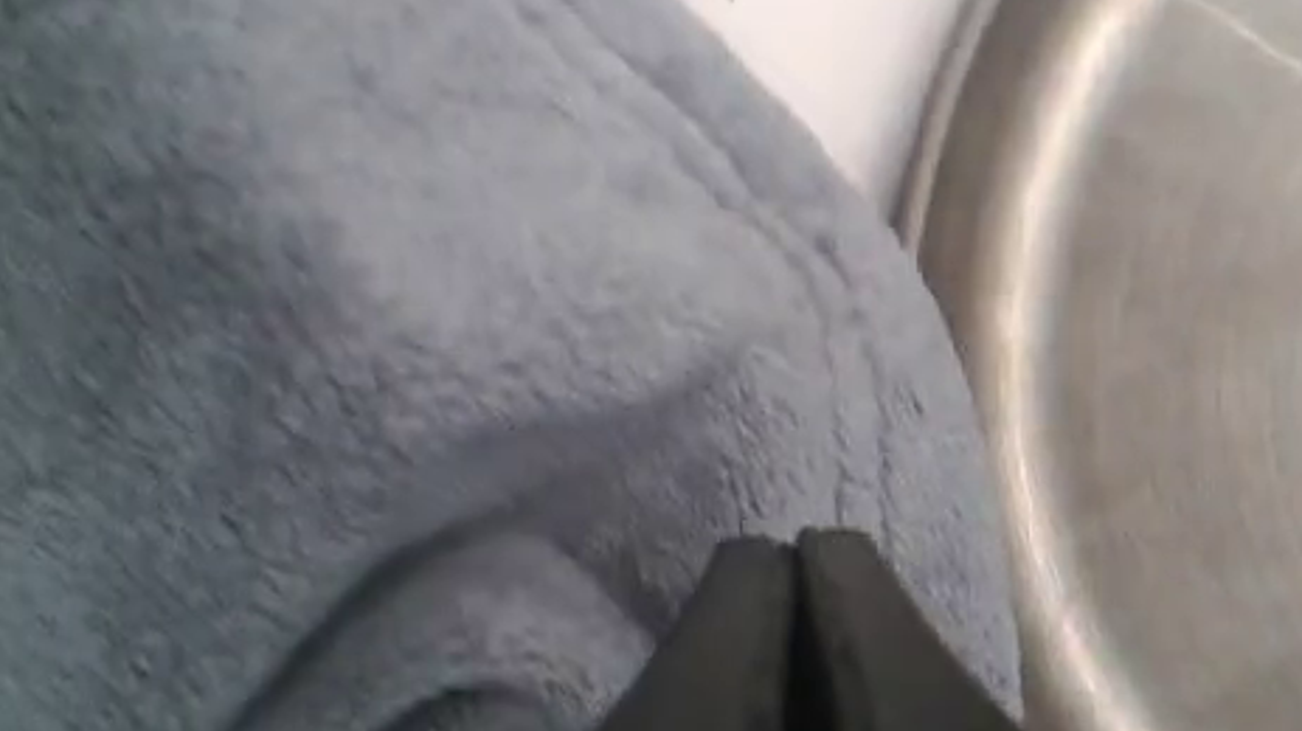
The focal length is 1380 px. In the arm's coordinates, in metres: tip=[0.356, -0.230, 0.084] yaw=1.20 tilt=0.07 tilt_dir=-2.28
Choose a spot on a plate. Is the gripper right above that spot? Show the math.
Plate: at (1294, 355)
Going straight down, the gripper lands at: (822, 440)
Error right in the image ~ 0.070 m
Error up in the image ~ -0.004 m
Image right, in the arm's axes = (cos(yaw), sin(yaw)) = (cos(1.20), sin(1.20)) = (0.362, 0.932)
Image up, in the arm's axes = (-sin(yaw), cos(yaw)) = (-0.932, 0.362)
Move = error right * image right + error up * image up = 0.070 * (0.362, 0.932) + (-0.004) * (-0.932, 0.362) = (0.029, 0.064) m
New position = tip + move = (0.356, -0.230) + (0.029, 0.064) = (0.385, -0.166) m
Length of the move = sqrt(0.029**2 + 0.064**2) = 0.070 m
Lined up (within 0.02 m)? 0.070 >= 0.02, so no
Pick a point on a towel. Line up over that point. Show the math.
Towel: at (310, 220)
Going straight down, the gripper lands at: (822, 440)
Error right in the image ~ -0.051 m
Error up in the image ~ 0.034 m
Image right, in the arm's axes = (cos(yaw), sin(yaw)) = (cos(1.20), sin(1.20)) = (0.362, 0.932)
Image up, in the arm's axes = (-sin(yaw), cos(yaw)) = (-0.932, 0.362)
Move = error right * image right + error up * image up = -0.051 * (0.362, 0.932) + 0.034 * (-0.932, 0.362) = (-0.050, -0.035) m
New position = tip + move = (0.356, -0.230) + (-0.050, -0.035) = (0.306, -0.265) m
Length of the move = sqrt((-0.050)**2 + (-0.035)**2) = 0.061 m
Lined up before moving (within 0.02 m)? 0.061 >= 0.02, so no
